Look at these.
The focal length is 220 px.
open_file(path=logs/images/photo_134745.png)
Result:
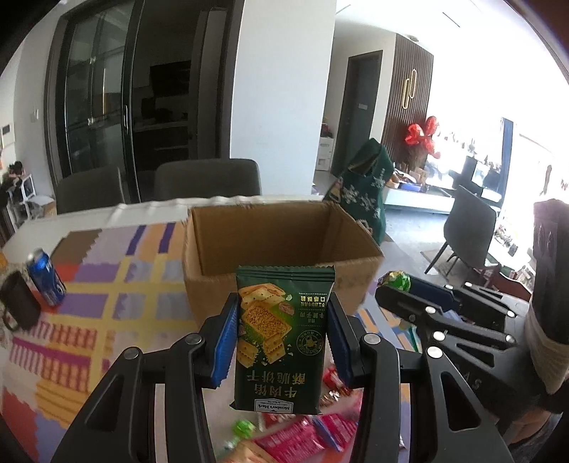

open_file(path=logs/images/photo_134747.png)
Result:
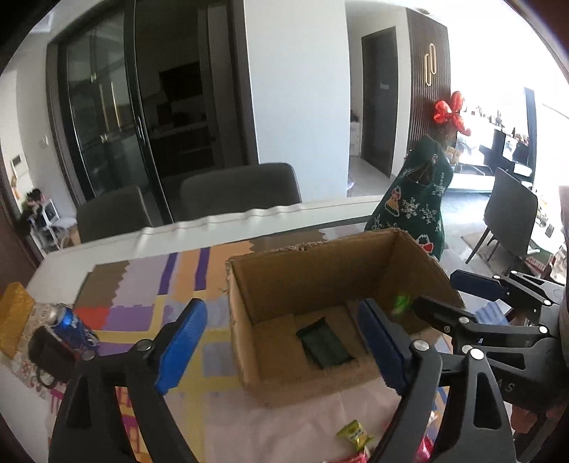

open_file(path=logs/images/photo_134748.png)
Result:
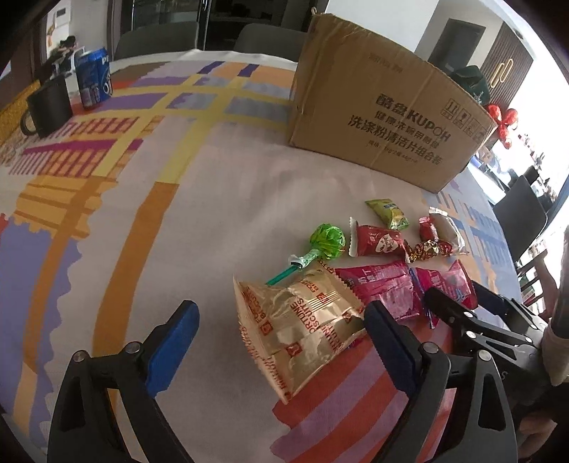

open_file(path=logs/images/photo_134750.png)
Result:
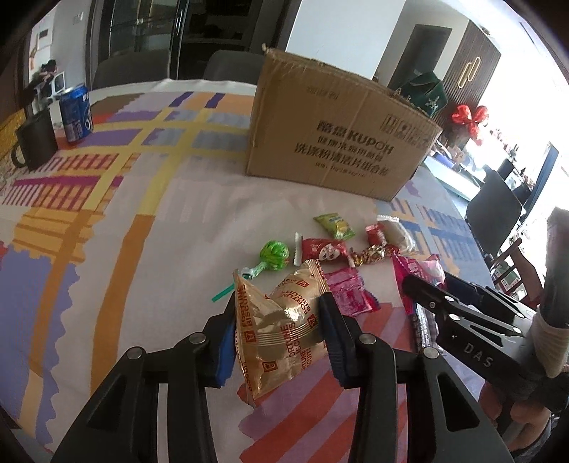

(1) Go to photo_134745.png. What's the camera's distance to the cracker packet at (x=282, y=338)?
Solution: 0.10 metres
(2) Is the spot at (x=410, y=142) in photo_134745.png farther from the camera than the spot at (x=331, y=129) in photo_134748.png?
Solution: yes
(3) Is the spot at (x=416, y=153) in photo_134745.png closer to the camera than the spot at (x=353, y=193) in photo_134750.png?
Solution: no
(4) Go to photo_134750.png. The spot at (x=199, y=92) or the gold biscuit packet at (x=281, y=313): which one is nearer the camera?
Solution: the gold biscuit packet at (x=281, y=313)
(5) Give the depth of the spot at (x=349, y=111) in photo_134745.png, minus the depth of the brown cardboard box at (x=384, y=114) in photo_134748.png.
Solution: 2.84 metres
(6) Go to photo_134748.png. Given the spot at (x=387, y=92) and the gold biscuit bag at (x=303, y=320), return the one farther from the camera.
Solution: the spot at (x=387, y=92)
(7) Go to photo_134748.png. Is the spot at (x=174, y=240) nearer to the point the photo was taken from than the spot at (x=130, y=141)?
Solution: yes
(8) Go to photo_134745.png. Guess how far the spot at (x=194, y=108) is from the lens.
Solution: 1.27 metres
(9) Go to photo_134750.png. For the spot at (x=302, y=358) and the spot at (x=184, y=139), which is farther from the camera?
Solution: the spot at (x=184, y=139)
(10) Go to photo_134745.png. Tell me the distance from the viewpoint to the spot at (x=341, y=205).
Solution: 0.45 metres
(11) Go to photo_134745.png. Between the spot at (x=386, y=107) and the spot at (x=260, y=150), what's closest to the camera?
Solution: the spot at (x=260, y=150)
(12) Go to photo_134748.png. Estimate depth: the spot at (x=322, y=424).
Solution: 0.10 metres
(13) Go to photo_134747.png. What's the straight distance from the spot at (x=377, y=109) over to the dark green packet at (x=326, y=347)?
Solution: 3.55 metres
